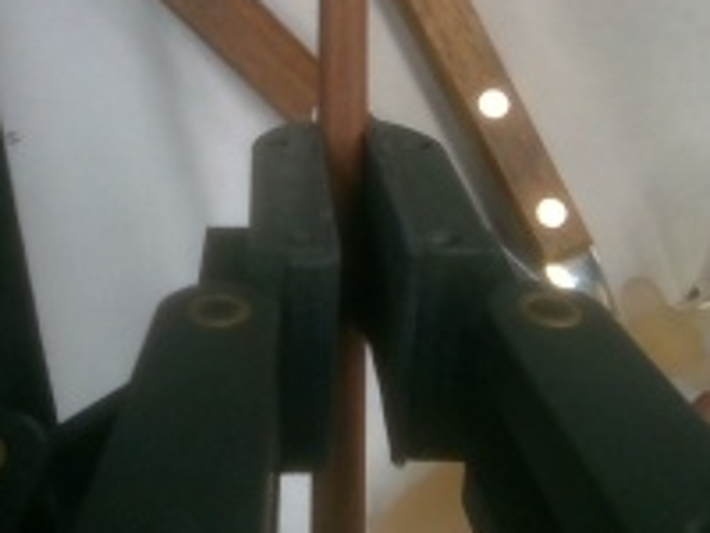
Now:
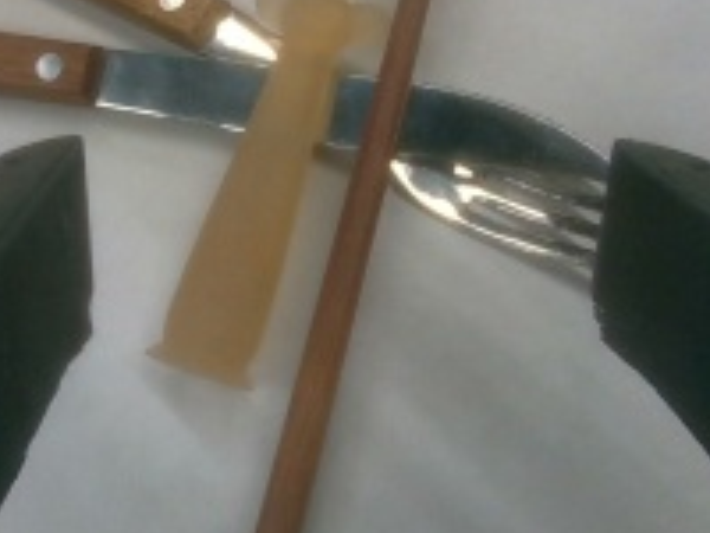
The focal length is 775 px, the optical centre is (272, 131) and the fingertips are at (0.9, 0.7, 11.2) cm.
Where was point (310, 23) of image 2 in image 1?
[660, 339]
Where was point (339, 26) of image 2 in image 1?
[681, 359]
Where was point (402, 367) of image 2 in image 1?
out of view
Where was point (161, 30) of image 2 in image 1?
[523, 231]
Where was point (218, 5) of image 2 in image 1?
[583, 246]
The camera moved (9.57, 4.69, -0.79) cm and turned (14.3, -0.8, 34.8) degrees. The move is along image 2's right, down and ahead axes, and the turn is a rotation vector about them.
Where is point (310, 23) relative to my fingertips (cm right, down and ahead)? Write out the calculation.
Match in image 1: (660, 339)
Lens distortion: small
With the camera's turn undone = (660, 339) rotated by (-14.3, 0.8, -34.8) degrees = (809, 261)
Shift in x = 809 - 310 = 499 px
Pixels from centre = 809 - 272 = 537 px
Depth = (focal length * move right - pixels from centre * move ahead) / shift = (775 * 9.57 - 537 * (-0.79)) / 499 = (7416.75 - (-424.23)) / 499 = 7840.98 / 499 = 15.7 cm
Right of the camera = (x - centre x) * depth / focal length = (310 - 272) * 15.7 / 775 = 0.8 cm
Down from the camera = (y - centre y) * depth / focal length = (23 - 131) * 15.7 / 775 = -2.2 cm
From the fingertips = (right, down, depth) - fingertips = (0.8, -2.2, 15.7) - (0.9, 0.7, 11.2) = (-0.1, -2.9, 4.5) cm
Between the fingers? no
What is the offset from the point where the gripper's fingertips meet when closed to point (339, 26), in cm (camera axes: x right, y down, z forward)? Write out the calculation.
Match in image 1: (681, 359)
Lens distortion: small
With the camera's turn undone = (681, 359) rotated by (-14.3, 0.8, -34.8) degrees = (842, 266)
Shift in x = 842 - 339 = 503 px
Pixels from centre = 842 - 272 = 570 px
Depth = (focal length * move right - pixels from centre * move ahead) / shift = (775 * 9.57 - 570 * (-0.79)) / 503 = (7416.75 - (-450.3)) / 503 = 7867.05 / 503 = 15.6 cm
Right of the camera = (x - centre x) * depth / focal length = (339 - 272) * 15.6 / 775 = 1.3 cm
Down from the camera = (y - centre y) * depth / focal length = (26 - 131) * 15.6 / 775 = -2.1 cm
From the fingertips = (right, down, depth) - fingertips = (1.3, -2.1, 15.6) - (0.9, 0.7, 11.2) = (0.4, -2.8, 4.4) cm
Between the fingers? no
